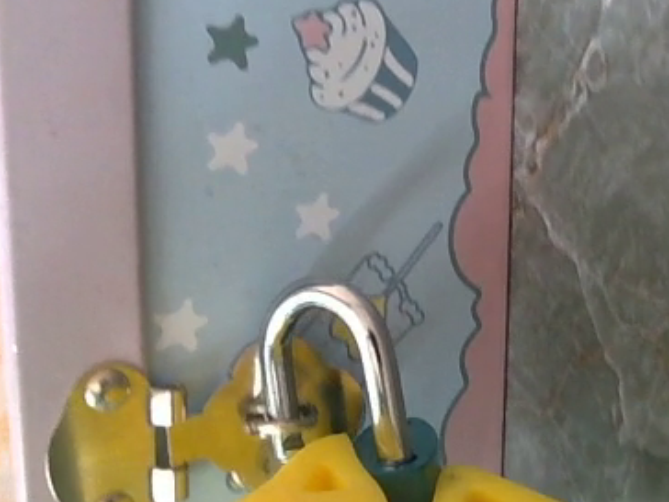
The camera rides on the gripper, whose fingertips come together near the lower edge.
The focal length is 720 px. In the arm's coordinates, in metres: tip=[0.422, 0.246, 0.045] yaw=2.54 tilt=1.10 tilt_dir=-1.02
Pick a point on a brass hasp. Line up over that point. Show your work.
Brass hasp: pixel (127, 442)
Spot straight below the gripper: (593, 452)
Error right in the picture ≈ -0.015 m
Error up in the picture ≈ 0.008 m
Picture right, in the arm's axes = (cos(yaw), sin(yaw)) = (cos(2.54), sin(2.54)) = (-0.824, 0.566)
Picture up, in the arm's axes = (-sin(yaw), cos(yaw)) = (-0.566, -0.824)
Move = error right × picture right + error up × picture up = -0.015 × (-0.824, 0.566) + 0.008 × (-0.566, -0.824) = (0.008, -0.015) m
Goal = tip + move = (0.422, 0.246) + (0.008, -0.015) = (0.430, 0.231) m
Length of the move = √(0.008² + (-0.015)²) = 0.017 m
Already lined up (within 0.02 m)? 0.017 < 0.02, so yes
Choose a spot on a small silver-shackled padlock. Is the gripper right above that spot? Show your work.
Small silver-shackled padlock: pixel (383, 423)
Spot straight below the gripper: (593, 452)
Error right in the picture ≈ 0.003 m
Error up in the picture ≈ 0.012 m
Picture right, in the arm's axes = (cos(yaw), sin(yaw)) = (cos(2.54), sin(2.54)) = (-0.824, 0.566)
Picture up, in the arm's axes = (-sin(yaw), cos(yaw)) = (-0.566, -0.824)
Move = error right × picture right + error up × picture up = 0.003 × (-0.824, 0.566) + 0.012 × (-0.566, -0.824) = (-0.009, -0.008) m
Goal = tip + move = (0.422, 0.246) + (-0.009, -0.008) = (0.413, 0.238) m
Length of the move = √((-0.009)² + (-0.008)²) = 0.012 m
Lined up (within 0.02 m)? 0.012 < 0.02, so yes
